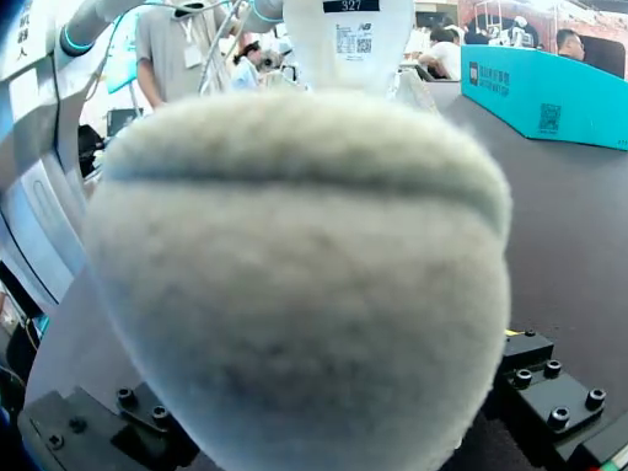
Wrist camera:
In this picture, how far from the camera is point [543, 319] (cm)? 9.5cm
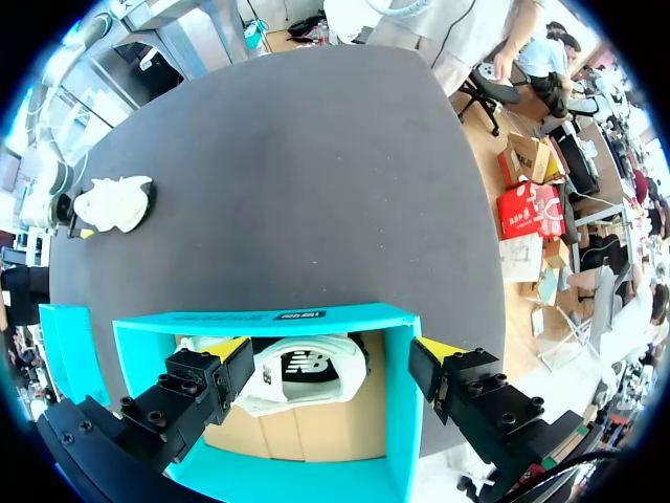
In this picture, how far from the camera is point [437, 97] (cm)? 36.2cm
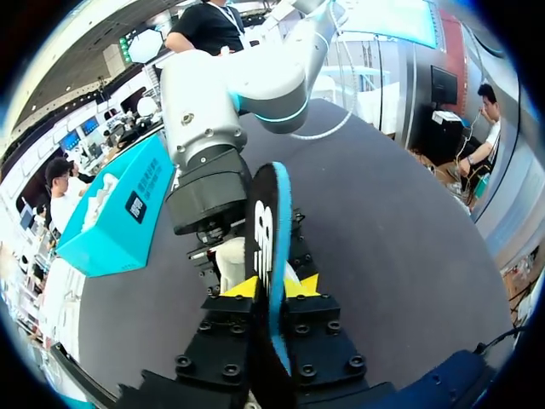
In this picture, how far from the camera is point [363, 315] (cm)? 16.8cm
